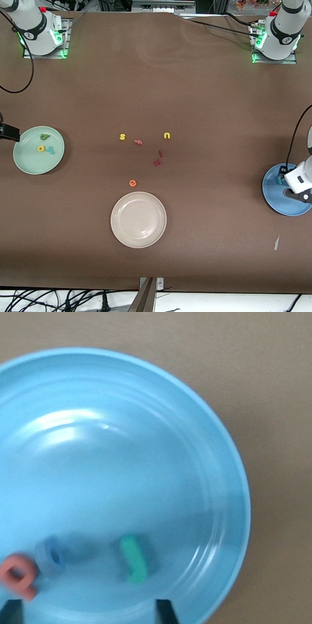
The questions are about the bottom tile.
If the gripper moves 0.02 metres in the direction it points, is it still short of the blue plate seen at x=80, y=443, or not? yes
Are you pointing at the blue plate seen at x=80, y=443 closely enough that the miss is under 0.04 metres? no
